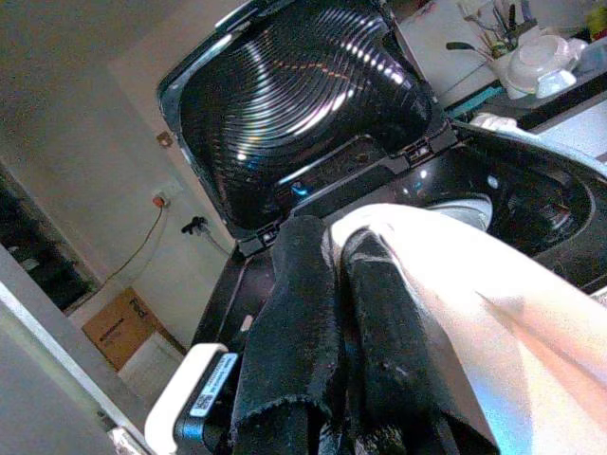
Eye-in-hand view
point x=403, y=258 observed depth = 94 mm
distance camera to point x=206, y=39 = 666 mm
estimated depth of point x=223, y=378 = 136 mm
